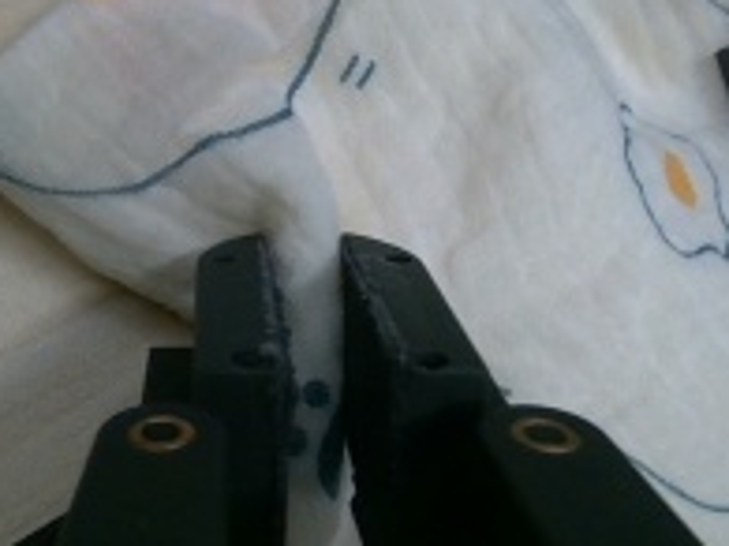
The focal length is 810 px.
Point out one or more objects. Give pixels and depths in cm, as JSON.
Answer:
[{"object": "cloth", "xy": [484, 125], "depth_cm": 12.0}]

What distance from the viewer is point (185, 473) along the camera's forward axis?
62mm

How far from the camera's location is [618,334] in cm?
11.7

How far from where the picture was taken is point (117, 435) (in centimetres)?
6.5

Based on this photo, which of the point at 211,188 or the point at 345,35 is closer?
the point at 211,188

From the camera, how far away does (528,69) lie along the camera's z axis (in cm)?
12.5

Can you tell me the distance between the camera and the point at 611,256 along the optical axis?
0.396 feet

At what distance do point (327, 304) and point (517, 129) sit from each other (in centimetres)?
4.4

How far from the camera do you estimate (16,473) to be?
94 mm

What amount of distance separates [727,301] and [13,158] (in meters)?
0.105

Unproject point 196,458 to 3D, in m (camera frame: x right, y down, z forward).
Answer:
(-0.014, 0.015, 0.064)

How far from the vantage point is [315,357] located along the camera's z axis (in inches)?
3.65

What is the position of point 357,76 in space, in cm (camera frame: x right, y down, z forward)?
(-0.1, -2.7, 11.2)

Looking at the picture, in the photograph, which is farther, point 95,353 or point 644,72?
point 644,72

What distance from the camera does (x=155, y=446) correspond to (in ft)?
0.212

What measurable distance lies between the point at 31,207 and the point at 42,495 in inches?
1.39

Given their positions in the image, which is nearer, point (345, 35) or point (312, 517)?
point (312, 517)

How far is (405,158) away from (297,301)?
29 mm
